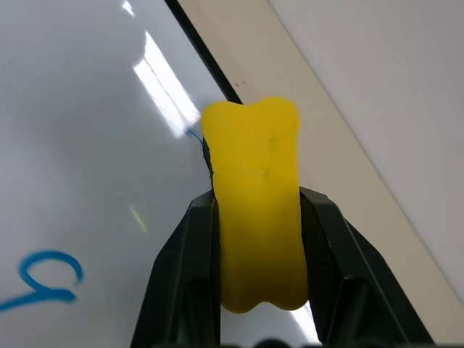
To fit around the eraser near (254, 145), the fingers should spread 2.4cm.
